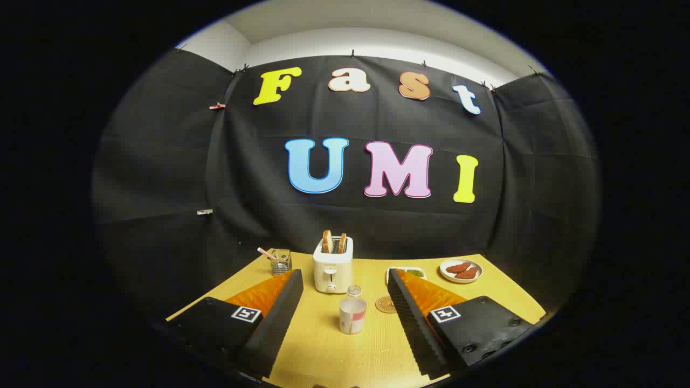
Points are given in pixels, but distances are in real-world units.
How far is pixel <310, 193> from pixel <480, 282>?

Approximately 899 mm.

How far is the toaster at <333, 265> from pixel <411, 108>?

Approximately 948 mm.

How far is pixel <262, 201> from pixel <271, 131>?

Approximately 429 mm.

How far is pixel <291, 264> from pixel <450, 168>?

Approximately 947 mm.

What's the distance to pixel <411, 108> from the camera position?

Approximately 809 mm.

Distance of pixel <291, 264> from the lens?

Approximately 645 mm.

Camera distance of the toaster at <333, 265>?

Approximately 482 mm.

